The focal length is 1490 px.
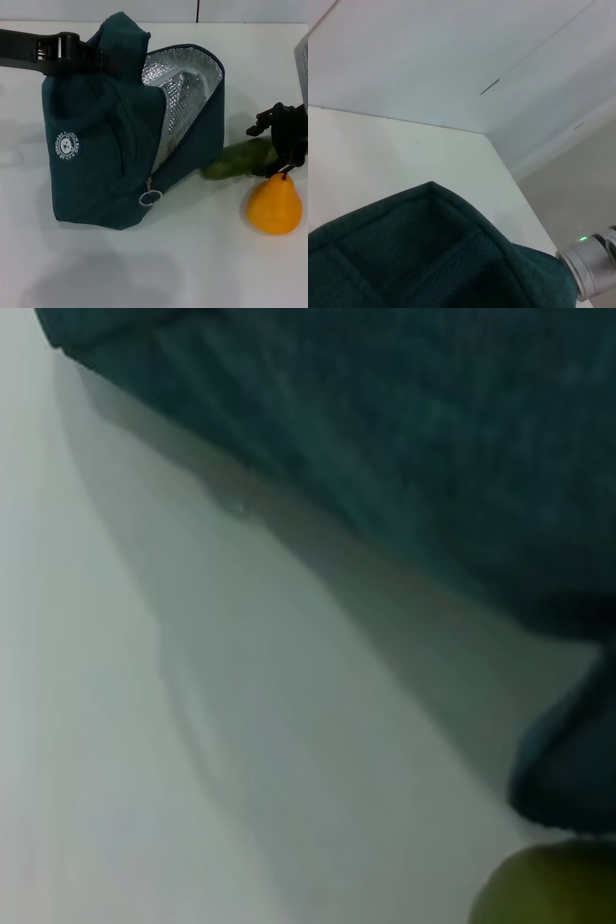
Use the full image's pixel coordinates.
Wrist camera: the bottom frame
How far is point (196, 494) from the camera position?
0.264 m

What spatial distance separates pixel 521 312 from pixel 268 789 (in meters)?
0.119

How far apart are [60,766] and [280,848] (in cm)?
3.7

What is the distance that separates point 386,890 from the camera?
0.781 ft

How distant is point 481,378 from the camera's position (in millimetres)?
146

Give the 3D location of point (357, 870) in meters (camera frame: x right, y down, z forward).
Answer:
(0.008, 0.041, 0.239)

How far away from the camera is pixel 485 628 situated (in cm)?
25.7

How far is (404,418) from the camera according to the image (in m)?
0.152

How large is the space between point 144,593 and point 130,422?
0.110ft

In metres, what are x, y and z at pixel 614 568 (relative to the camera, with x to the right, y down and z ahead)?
(0.030, -0.005, 0.146)

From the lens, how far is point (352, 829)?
0.242 m

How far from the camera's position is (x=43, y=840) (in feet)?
0.781

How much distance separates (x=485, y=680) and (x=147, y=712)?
0.057m

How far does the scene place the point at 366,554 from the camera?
261 mm

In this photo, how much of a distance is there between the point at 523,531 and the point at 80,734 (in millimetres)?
118

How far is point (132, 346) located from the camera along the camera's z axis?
20.7cm

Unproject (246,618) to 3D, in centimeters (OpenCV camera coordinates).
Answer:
(-1.0, 0.0, 25.5)

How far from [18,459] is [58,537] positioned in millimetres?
17
